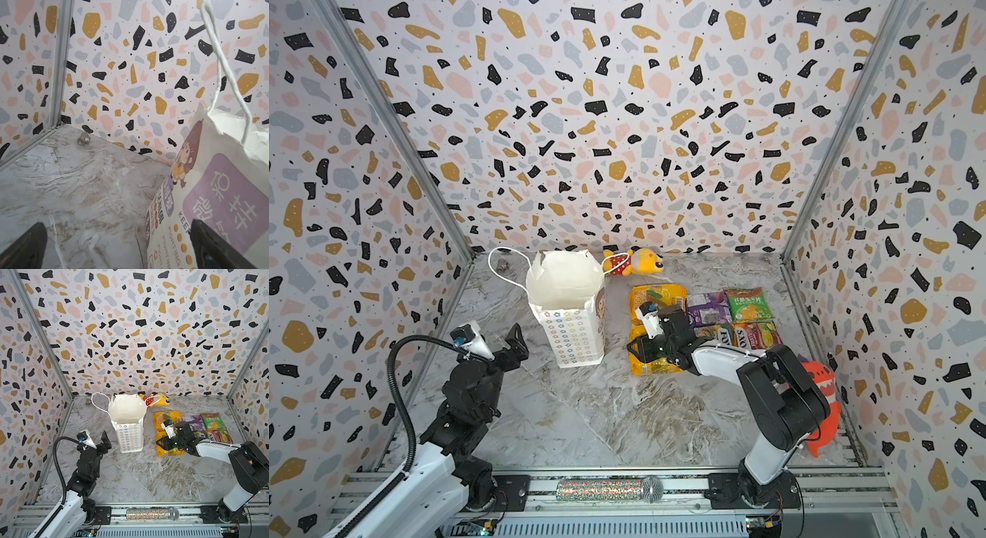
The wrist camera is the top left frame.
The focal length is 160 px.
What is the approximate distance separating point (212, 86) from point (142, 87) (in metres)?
0.221

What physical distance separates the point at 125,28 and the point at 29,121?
0.405 metres

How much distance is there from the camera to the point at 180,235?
191mm

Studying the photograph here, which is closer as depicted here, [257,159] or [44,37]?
[257,159]

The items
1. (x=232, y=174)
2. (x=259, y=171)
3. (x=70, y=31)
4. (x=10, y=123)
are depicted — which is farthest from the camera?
(x=70, y=31)

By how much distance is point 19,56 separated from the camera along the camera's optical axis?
0.369 m

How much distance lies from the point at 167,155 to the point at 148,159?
9.1cm

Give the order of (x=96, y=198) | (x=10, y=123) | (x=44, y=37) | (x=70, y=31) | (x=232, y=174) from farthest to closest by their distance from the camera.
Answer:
(x=70, y=31)
(x=44, y=37)
(x=10, y=123)
(x=96, y=198)
(x=232, y=174)

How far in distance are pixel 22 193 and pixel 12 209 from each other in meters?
0.036

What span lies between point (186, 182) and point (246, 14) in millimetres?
488

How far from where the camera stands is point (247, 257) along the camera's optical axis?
0.121 metres

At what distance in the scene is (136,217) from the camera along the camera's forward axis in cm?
35.7

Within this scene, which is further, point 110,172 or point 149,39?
point 149,39

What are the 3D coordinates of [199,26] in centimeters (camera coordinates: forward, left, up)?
(47.2, -17.8, 28.2)

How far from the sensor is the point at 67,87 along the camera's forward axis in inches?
22.20

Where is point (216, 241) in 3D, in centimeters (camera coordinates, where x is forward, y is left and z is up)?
(7.4, -3.8, -4.7)

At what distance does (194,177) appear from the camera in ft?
0.632

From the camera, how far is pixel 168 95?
0.547 m

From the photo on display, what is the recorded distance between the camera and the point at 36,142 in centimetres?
44.6

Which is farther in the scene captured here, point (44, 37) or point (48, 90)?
point (48, 90)

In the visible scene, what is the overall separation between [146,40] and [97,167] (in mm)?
390

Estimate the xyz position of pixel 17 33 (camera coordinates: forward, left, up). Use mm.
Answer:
(346, 274, 219)

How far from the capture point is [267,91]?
1.705 ft
